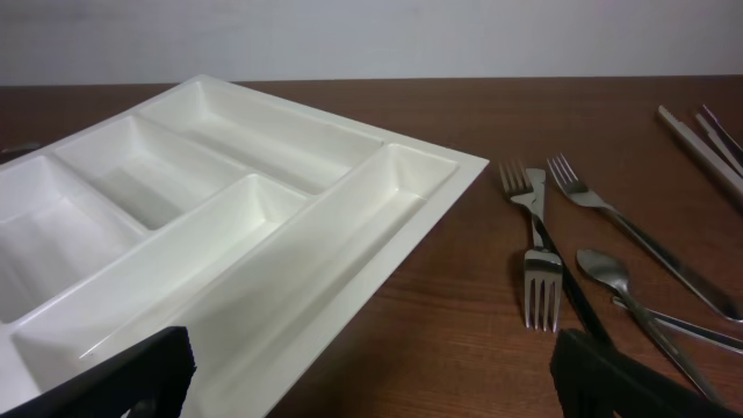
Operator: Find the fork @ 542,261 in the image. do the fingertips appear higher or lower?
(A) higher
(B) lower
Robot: B
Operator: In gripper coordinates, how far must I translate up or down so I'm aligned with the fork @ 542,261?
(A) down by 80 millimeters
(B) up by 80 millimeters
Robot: A
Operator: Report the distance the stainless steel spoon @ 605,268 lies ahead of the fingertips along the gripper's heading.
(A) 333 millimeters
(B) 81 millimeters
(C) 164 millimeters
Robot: C
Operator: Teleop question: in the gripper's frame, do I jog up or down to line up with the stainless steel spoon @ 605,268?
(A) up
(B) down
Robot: B
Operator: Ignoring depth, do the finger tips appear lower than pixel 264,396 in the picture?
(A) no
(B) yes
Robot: A
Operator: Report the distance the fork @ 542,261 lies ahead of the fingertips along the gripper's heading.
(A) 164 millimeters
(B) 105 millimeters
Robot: A
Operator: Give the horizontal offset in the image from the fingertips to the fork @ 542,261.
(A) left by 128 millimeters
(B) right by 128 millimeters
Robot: B
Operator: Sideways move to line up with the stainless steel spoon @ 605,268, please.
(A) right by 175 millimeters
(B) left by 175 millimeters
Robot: A
